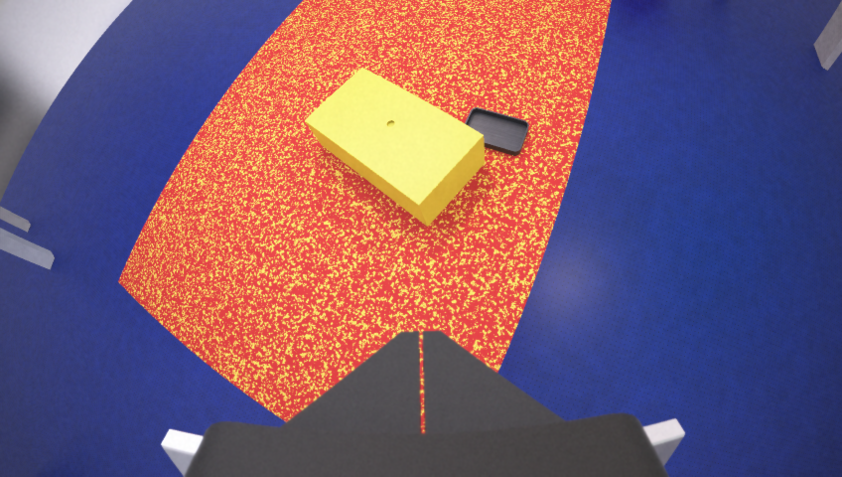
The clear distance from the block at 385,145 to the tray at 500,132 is 1.0 centimeters.
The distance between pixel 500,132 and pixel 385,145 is 14.7 centimeters.
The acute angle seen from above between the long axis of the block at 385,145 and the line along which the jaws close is 43 degrees.
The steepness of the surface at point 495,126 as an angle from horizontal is 0 degrees.
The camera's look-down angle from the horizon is 68 degrees.
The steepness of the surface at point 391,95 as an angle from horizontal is 0 degrees.
